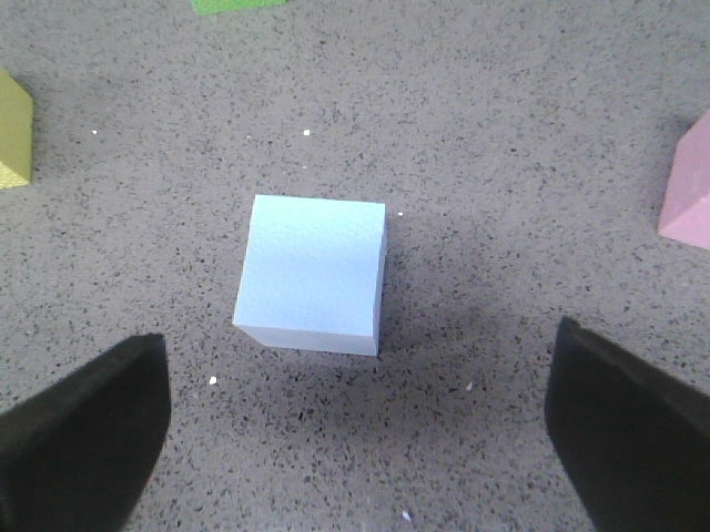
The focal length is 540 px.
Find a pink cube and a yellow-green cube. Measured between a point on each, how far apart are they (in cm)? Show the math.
Pink cube: at (688, 194), depth ≈ 26.7 cm
Yellow-green cube: at (12, 132), depth ≈ 32.2 cm
Offset in the image plane ≈ 36.6 cm
Depth offset = 32.2 − 26.7 = 5.5 cm
Straight-line distance = √(offset in the image plane² + depth offset²) = √(36.6² + 5.5²) = 37.0 cm
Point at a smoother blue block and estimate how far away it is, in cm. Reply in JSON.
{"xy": [313, 274], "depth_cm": 23.4}
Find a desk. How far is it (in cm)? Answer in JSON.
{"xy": [499, 133], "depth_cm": 32.2}
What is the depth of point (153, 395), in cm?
9.5
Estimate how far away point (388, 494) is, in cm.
25.8
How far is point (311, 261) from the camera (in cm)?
23.7
